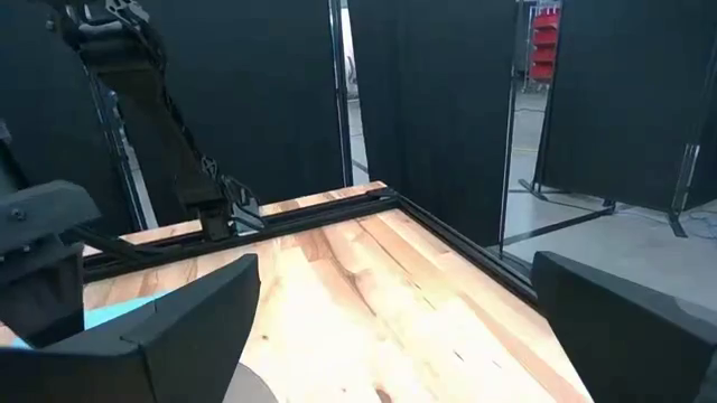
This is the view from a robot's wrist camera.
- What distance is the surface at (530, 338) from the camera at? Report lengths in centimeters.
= 41.8
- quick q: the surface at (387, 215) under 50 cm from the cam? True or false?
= false
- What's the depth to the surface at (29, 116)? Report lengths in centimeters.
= 109.1
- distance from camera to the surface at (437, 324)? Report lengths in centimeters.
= 45.5
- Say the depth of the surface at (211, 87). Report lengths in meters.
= 1.247
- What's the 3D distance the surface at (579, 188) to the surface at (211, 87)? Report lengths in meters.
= 2.512
